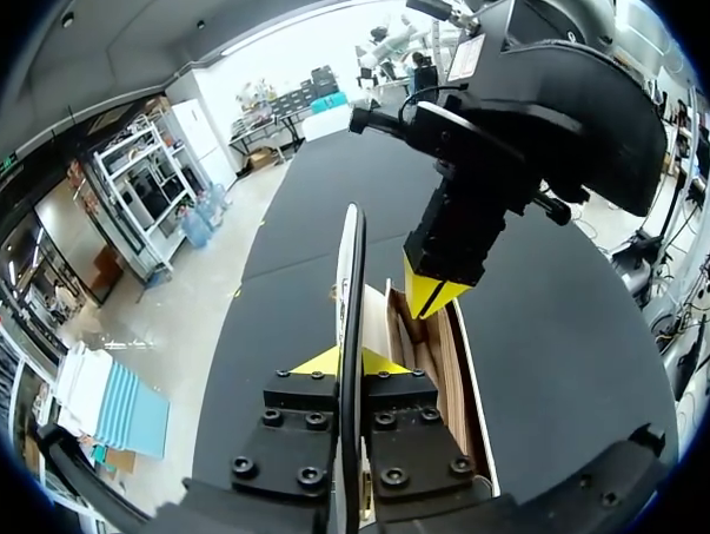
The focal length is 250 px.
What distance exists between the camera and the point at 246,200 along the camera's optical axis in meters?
3.413

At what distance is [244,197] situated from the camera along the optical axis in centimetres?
358.3

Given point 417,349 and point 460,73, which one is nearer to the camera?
point 460,73

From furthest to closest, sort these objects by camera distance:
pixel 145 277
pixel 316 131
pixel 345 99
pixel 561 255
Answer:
pixel 145 277, pixel 345 99, pixel 316 131, pixel 561 255

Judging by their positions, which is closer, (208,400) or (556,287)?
(556,287)

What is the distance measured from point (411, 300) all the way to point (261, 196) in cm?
361.4

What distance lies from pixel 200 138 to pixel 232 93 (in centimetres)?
141.1

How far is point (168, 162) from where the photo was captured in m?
2.954

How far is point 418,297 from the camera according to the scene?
6.07 inches

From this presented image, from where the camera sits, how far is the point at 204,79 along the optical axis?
342.3 centimetres

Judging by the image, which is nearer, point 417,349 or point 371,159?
point 417,349

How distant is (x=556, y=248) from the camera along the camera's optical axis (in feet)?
1.046

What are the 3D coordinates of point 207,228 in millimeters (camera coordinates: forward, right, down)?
(2875, -1952, -509)

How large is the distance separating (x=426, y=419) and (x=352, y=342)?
0.039m

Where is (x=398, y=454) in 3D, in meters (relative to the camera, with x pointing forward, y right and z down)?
(0.056, 0.013, 0.053)

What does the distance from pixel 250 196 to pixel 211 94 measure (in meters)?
2.885

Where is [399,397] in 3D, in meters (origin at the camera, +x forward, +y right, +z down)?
(0.078, 0.016, 0.046)

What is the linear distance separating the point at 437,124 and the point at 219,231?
343.6 cm

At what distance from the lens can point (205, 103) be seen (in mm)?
3555

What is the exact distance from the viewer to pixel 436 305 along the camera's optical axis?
0.520 feet

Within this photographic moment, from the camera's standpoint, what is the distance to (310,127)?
1311 millimetres

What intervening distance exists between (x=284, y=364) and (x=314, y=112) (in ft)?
6.961

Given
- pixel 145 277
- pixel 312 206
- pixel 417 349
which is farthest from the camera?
pixel 145 277
